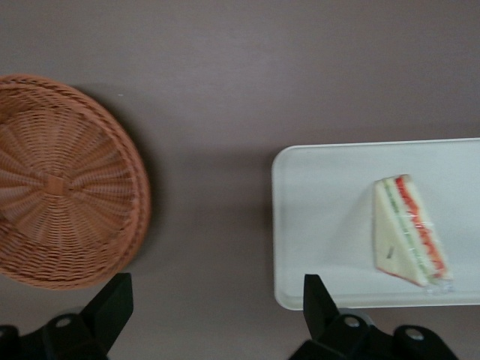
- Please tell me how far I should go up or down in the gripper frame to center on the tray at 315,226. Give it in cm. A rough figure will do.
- down 6 cm
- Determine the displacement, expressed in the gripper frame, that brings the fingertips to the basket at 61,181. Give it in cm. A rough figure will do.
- left 25 cm, up 1 cm, forward 26 cm
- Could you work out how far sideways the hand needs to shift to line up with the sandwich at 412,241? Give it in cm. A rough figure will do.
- right 23 cm
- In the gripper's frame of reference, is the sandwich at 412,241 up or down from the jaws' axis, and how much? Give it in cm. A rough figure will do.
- down 5 cm
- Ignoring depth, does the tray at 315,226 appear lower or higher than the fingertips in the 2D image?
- higher
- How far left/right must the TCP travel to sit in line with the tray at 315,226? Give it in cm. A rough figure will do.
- right 12 cm
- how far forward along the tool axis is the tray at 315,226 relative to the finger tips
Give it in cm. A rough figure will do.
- 27 cm
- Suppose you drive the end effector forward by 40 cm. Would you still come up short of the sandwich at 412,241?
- no
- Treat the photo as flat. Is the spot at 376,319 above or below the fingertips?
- below
